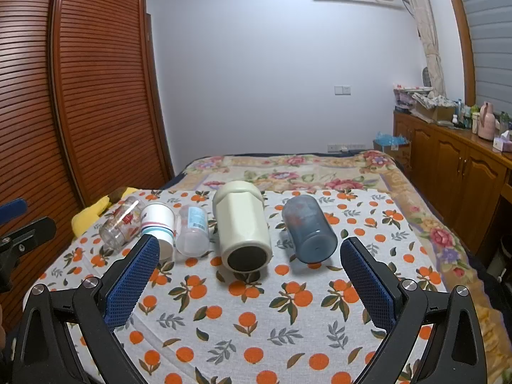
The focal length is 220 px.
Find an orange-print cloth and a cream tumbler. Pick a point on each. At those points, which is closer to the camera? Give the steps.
Orange-print cloth: at (286, 330), depth ≈ 20.1 cm
Cream tumbler: at (237, 203), depth ≈ 32.5 cm
Compare the depths: 20.1 < 32.5
Closer to the camera: orange-print cloth
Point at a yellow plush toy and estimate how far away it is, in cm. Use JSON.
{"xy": [84, 219], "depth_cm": 55.8}
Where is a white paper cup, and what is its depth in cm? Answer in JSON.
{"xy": [158, 218], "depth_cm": 34.0}
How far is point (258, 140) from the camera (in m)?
2.295
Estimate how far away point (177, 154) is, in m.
2.498
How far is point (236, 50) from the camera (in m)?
1.958
